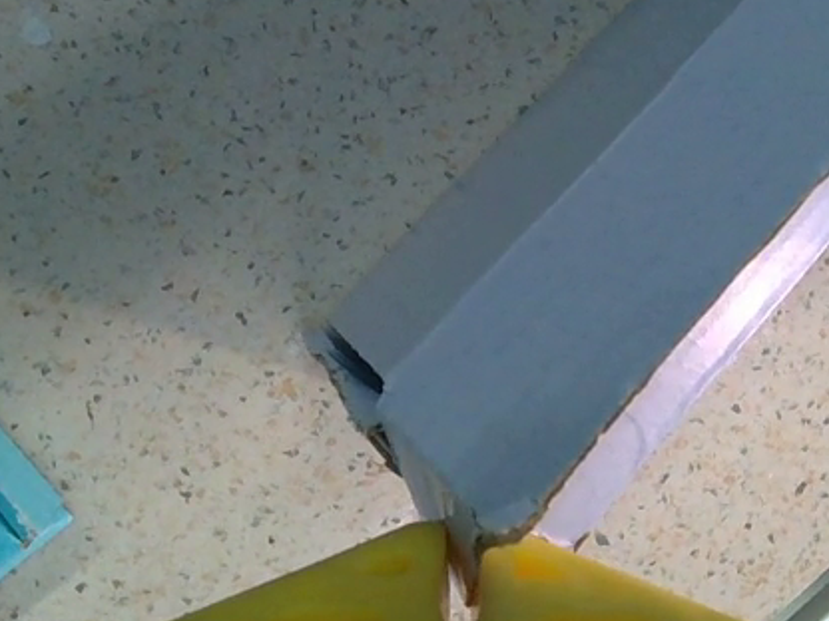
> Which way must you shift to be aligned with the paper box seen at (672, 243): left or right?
right
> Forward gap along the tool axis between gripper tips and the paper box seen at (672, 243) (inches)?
About 0.5 inches.
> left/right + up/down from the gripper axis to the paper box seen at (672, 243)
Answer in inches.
0.9 inches to the right; 1.5 inches up.
